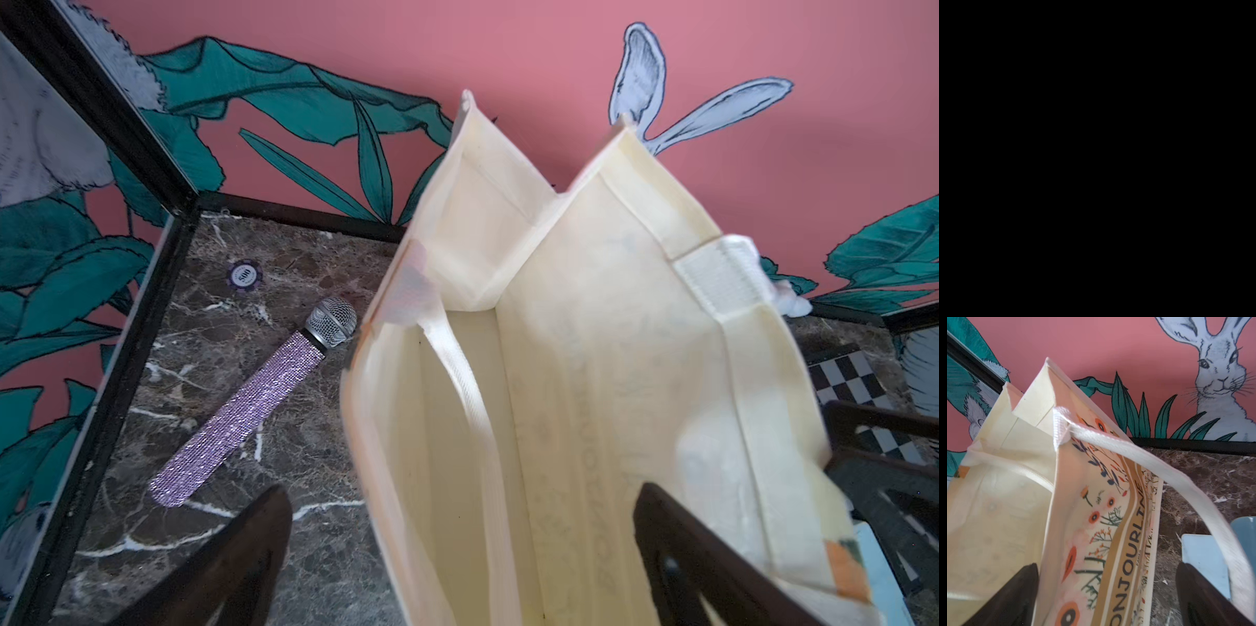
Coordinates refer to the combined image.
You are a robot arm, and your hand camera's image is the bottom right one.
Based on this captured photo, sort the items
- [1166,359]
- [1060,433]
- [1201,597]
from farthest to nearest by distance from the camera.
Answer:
1. [1166,359]
2. [1060,433]
3. [1201,597]

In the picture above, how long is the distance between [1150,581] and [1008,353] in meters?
0.55

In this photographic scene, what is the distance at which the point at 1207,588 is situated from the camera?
2.92 inches

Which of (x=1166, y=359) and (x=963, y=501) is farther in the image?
(x=1166, y=359)

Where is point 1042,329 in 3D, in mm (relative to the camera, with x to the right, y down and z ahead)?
(-102, -230, 307)

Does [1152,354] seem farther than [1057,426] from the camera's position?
Yes

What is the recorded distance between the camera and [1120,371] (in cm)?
32.1

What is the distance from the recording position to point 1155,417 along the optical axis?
15.63 inches

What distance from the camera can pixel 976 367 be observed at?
464 millimetres

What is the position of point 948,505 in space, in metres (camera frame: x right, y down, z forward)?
(-0.191, 0.040, 0.217)

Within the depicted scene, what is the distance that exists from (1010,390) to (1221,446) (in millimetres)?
392

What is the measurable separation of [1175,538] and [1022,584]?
0.32 metres

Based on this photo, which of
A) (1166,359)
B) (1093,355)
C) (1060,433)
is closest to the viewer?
(1060,433)

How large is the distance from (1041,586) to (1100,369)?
344 mm

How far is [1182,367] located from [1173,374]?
0.02 meters

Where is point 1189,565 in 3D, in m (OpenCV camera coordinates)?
(0.047, 0.048, 0.092)

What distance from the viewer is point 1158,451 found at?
0.42m

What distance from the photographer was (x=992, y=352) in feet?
1.37

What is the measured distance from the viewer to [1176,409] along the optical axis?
349 millimetres

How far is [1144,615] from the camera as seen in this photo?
0.31 metres

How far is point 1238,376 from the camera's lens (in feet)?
0.81

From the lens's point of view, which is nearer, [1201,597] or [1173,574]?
[1201,597]

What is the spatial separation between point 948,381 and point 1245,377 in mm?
628
